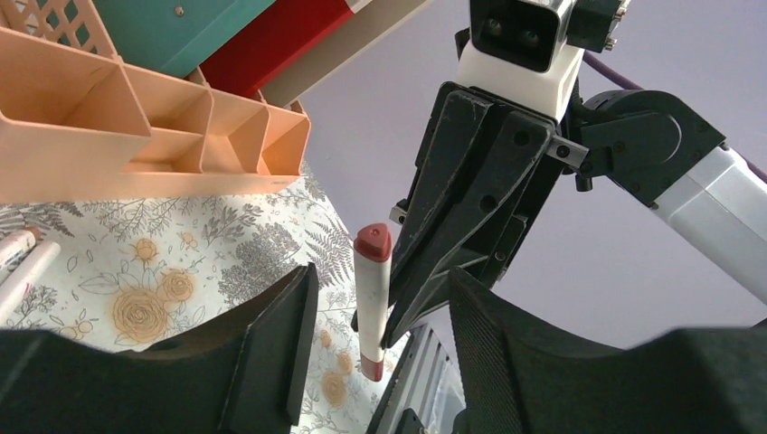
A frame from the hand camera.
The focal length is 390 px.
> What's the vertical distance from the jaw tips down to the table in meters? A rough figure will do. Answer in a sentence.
The tool tip's height over the table is 0.22m.
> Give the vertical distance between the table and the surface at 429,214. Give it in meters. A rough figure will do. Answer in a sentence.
Relative to the table, the height of the surface at 429,214 is 0.24m.
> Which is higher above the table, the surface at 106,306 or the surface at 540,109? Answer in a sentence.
Of the surface at 106,306 and the surface at 540,109, the surface at 540,109 is higher.
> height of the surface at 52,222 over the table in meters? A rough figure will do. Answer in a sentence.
Measured up from the table, the surface at 52,222 is at 0.00m.
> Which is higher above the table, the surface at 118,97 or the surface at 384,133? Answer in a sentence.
The one that's higher is the surface at 384,133.
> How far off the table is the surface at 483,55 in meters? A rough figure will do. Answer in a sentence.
Measured up from the table, the surface at 483,55 is at 0.29m.
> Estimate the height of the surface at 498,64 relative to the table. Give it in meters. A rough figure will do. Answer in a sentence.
Relative to the table, the height of the surface at 498,64 is 0.30m.
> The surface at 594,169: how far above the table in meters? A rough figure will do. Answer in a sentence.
Relative to the table, the height of the surface at 594,169 is 0.32m.
